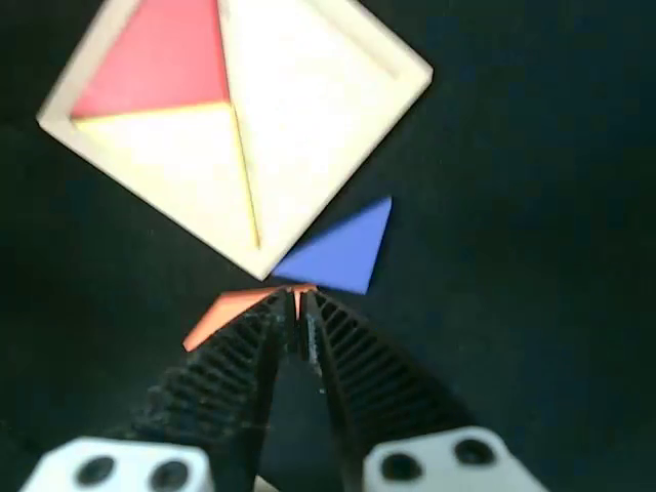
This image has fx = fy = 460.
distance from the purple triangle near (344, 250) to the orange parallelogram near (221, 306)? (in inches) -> Approximately 2.7 inches.
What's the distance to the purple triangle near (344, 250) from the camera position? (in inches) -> Approximately 8.8 inches.
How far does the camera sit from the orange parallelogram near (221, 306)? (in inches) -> Approximately 9.3 inches.
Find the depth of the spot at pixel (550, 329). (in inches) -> Approximately 9.6 inches.
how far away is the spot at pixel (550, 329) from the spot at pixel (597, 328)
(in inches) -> Approximately 1.0 inches.
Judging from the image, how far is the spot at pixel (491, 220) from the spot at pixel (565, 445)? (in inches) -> Approximately 5.9 inches.
